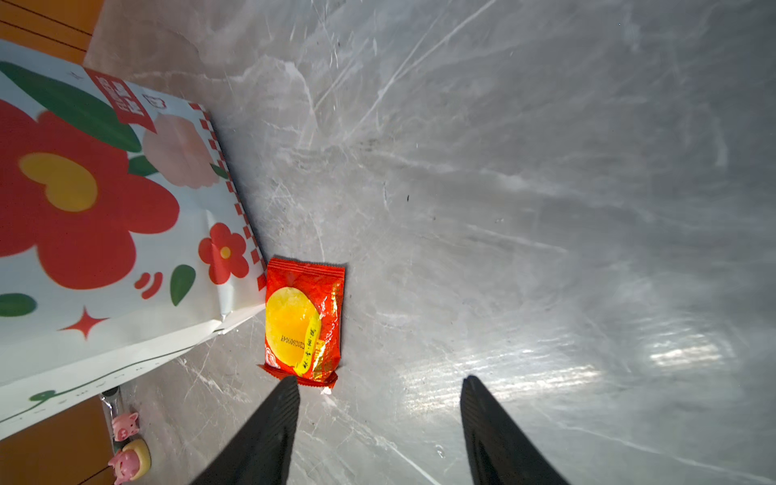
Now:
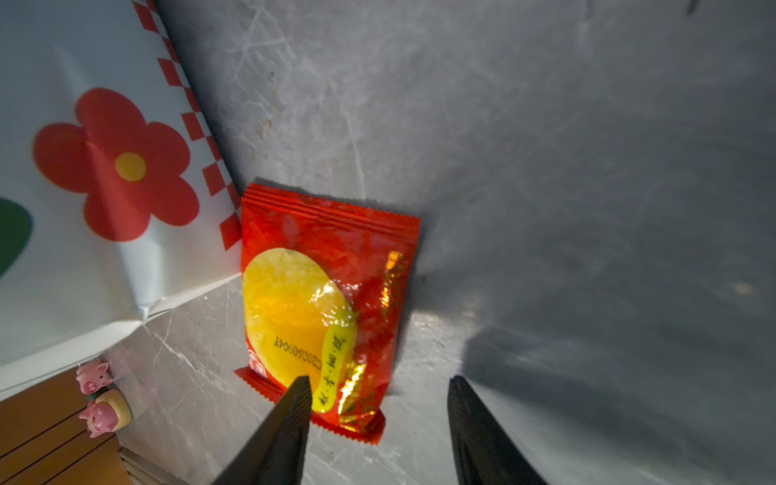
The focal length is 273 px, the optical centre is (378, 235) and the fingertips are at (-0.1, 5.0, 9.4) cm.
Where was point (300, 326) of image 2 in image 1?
[294, 327]
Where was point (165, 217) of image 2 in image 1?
[236, 274]
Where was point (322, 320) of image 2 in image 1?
[304, 321]
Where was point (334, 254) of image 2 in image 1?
[310, 287]
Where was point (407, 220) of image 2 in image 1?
[341, 269]
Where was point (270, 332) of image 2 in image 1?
[279, 333]
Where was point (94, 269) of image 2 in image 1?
[209, 296]
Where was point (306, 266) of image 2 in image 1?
[297, 294]
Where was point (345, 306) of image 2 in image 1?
[315, 313]
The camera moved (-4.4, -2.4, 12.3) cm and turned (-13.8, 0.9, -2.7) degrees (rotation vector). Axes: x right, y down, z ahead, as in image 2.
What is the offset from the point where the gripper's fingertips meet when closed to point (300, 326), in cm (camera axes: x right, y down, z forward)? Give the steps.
In image 1: (294, 327)
Lens distortion: small, but non-square pixels can throw off triangulation
Estimated depth ≈ 11.3 cm
Right of the camera ≈ -3.2 cm
Down from the camera ≈ 3.6 cm
Offset = (right, down, depth) − fingertips = (-3.2, 3.6, 11.3) − (-0.1, 5.0, 9.4) = (-3.1, -1.4, 1.9) cm
If I closed now, would that point be between the fingertips? no
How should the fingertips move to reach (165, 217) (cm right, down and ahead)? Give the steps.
In image 1: (236, 274)
Lens distortion: small
Without the rotation = (236, 274) rotated by (13.8, -0.9, 2.7) degrees = (231, 201)
Parallax in x = 231 − 165 = 66 px
Pixels from centre = 231 − 378 = -147 px
Depth = (focal length × move right − pixels from centre × move ahead) / parallax = (273 × (-4.4) − (-147) × 12.3) / 66 = (-1201.2 − (-1808.1)) / 66 = 606.9 / 66 = 9.2 cm
Right of the camera = (x − centre x) × depth / focal length = (165 − 378) × 9.2 / 273 = -7.2 cm
Down from the camera = (y − centre y) × depth / focal length = (217 − 235) × 9.2 / 273 = -0.6 cm
Offset = (right, down, depth) − fingertips = (-7.2, -0.6, 9.2) − (-0.1, 5.0, 9.4) = (-7.1, -5.6, -0.2) cm
If I closed now, would that point be between the fingertips? no
